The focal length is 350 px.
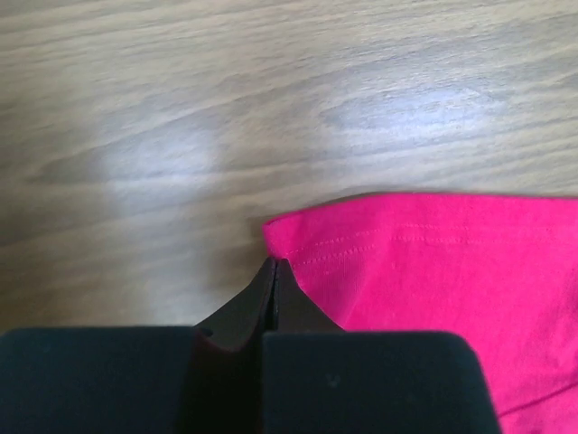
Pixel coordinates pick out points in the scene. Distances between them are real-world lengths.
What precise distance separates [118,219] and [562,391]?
0.819 feet

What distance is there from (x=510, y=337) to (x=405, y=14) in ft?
0.55

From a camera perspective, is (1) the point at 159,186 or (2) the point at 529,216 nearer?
(1) the point at 159,186

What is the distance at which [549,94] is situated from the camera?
0.533ft

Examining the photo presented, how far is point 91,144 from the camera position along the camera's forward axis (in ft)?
0.46

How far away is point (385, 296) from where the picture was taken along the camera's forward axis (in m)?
0.17

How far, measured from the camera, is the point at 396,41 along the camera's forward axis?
0.484ft

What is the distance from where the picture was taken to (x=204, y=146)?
0.484ft

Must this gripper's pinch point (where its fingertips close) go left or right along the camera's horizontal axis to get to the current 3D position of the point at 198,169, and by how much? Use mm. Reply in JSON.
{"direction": "left", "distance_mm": 33}

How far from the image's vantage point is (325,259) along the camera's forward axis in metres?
0.16

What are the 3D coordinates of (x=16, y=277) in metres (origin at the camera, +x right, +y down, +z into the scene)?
(-0.118, 0.024, 0.150)

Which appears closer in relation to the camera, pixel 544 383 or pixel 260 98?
pixel 260 98

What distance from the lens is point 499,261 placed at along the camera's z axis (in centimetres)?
17.5

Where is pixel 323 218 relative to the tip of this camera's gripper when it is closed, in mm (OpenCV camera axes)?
(21, -20, 10)

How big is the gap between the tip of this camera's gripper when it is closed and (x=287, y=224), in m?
0.02

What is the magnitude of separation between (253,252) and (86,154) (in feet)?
0.26

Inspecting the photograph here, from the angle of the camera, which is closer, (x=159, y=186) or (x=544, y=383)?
(x=159, y=186)

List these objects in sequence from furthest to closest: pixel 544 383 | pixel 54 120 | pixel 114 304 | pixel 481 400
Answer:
pixel 544 383 → pixel 114 304 → pixel 54 120 → pixel 481 400

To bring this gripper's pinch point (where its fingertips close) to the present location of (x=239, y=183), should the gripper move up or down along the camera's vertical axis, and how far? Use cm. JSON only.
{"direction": "up", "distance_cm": 3.5}

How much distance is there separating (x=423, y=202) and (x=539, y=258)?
72 millimetres

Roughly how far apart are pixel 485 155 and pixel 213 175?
12.6 cm

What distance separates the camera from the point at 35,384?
3.1 centimetres

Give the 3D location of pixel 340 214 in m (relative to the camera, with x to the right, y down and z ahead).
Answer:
(0.022, -0.003, 0.159)

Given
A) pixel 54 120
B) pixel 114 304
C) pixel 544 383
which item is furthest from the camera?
pixel 544 383

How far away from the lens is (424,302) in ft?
0.57

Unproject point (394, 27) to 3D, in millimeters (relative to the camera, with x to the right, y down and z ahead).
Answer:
(43, -81, 146)

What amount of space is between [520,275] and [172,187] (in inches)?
6.88
